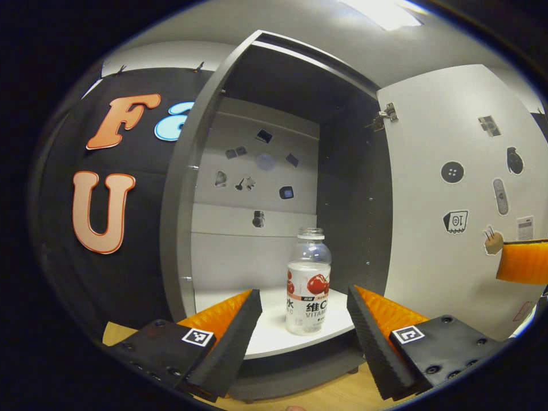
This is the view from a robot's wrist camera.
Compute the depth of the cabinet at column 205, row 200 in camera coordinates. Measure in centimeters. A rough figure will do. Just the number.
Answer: 43
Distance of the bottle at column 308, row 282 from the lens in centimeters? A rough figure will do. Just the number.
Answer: 22
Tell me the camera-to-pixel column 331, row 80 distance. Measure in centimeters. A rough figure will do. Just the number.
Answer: 32
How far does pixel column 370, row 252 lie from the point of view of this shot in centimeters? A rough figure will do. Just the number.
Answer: 33
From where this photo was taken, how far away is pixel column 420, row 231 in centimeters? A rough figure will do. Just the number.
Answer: 23
